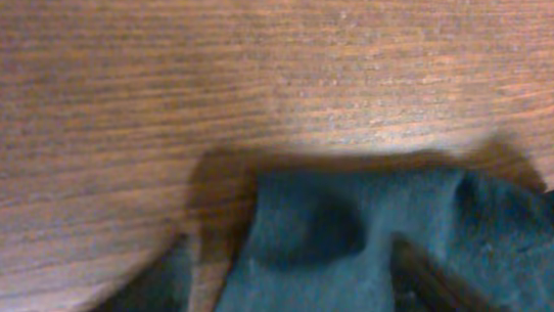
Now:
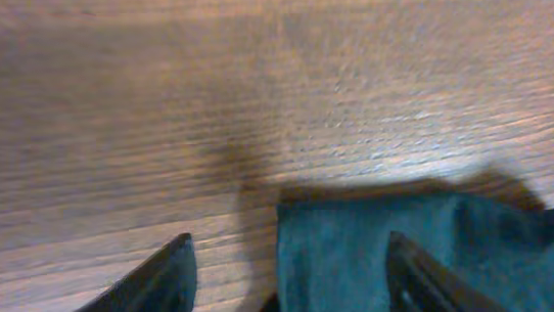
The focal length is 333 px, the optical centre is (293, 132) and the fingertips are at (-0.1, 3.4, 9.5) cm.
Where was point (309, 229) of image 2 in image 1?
[294, 204]
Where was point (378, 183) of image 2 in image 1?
[375, 155]
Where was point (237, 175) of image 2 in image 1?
[211, 136]
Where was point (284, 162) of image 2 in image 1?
[269, 123]
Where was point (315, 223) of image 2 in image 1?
[301, 197]
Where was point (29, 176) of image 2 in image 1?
out of view
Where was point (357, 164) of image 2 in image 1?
[353, 131]
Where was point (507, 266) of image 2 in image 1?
[511, 249]
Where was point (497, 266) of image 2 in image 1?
[500, 249]
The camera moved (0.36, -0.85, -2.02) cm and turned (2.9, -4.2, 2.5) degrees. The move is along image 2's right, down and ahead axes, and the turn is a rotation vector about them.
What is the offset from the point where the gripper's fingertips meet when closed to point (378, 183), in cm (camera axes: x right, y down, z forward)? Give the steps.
Same point in image 1: (375, 155)
Lens distortion: small
Corrected for the turn = (375, 155) rotated by (-2.9, 4.2, -2.5) degrees = (403, 168)
Parallax in x = 403 - 378 = 25 px
Pixels from centre = 403 - 293 = 110 px
Depth = (focal length · move right - pixels from centre · move ahead) / parallax = (333 · 0.36 - 110 · (-2.02)) / 25 = (119.88 - (-222.2)) / 25 = 342.08 / 25 = 13.7 cm
Right of the camera = (x - centre x) · depth / focal length = (378 - 293) · 13.7 / 333 = 3.5 cm
Down from the camera = (y - centre y) · depth / focal length = (183 - 132) · 13.7 / 333 = 2.1 cm
From the fingertips = (right, down, depth) - fingertips = (3.5, 2.1, 13.7) - (-0.1, 3.4, 9.5) = (3.6, -1.3, 4.2) cm
Between the fingers? no
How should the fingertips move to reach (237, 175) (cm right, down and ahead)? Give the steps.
Same point in image 1: (211, 136)
Lens distortion: small
Corrected for the turn = (211, 136) rotated by (-2.9, 4.2, -2.5) degrees = (237, 156)
Parallax in y = 156 - 175 = -19 px
Pixels from centre = 156 - 132 = 24 px
Depth = (focal length · move down - pixels from centre · move ahead) / parallax = (333 · (-0.85) - 24 · (-2.02)) / (-19) = (-283.05 - (-48.48)) / (-19) = -234.57 / (-19) = 12.3 cm
Right of the camera = (x - centre x) · depth / focal length = (237 - 293) · 12.3 / 333 = -2.1 cm
Down from the camera = (y - centre y) · depth / focal length = (175 - 132) · 12.3 / 333 = 1.6 cm
From the fingertips = (right, down, depth) - fingertips = (-2.1, 1.6, 12.3) - (-0.1, 3.4, 9.5) = (-2.0, -1.8, 2.8) cm
Between the fingers? no
